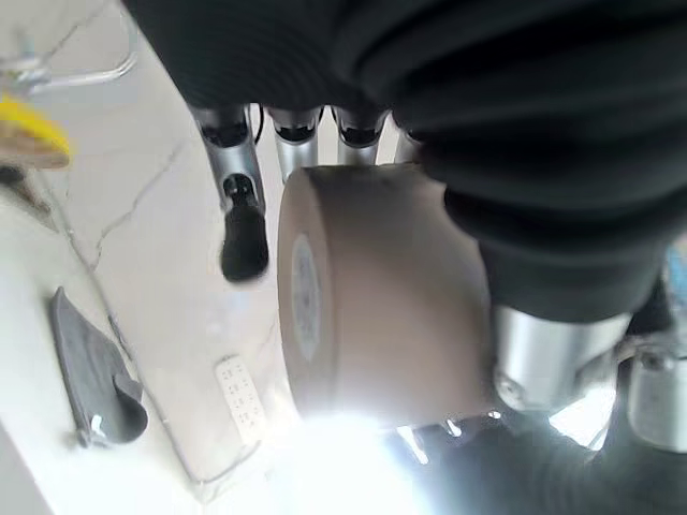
Operator: Which of the spot at (59, 241) and the spot at (630, 325) is the camera farther from?
A. the spot at (630, 325) B. the spot at (59, 241)
Robot: B
Operator: How much distance separates the camera from the spot at (203, 498)?
A. 16.7 inches B. 30.2 inches
Robot: B
Operator: I'd like to know the distance between the spot at (630, 325) and the spot at (215, 32).
A. 4.7 inches B. 2.5 inches
Robot: A
Operator: Checking: how far is the spot at (215, 32) from my camera right now?
A. 1.5 inches B. 2.6 inches C. 7.9 inches D. 4.5 inches
Robot: B
Operator: Could you estimate how far the spot at (539, 354) is from the camera?
A. 3.2 inches B. 1.8 inches C. 5.9 inches
Robot: A
Operator: The spot at (381, 332) and the spot at (259, 469): which is further from the camera?
A. the spot at (381, 332) B. the spot at (259, 469)
Robot: B
Operator: What distance is there between the spot at (259, 469) and the spot at (539, 354)?
A. 22.0 inches B. 13.4 inches C. 36.0 inches
Robot: C
Operator: Estimate how far the spot at (203, 498) lies from the spot at (381, 332) in the physical scene.
A. 35.8 inches B. 25.5 inches
Robot: A
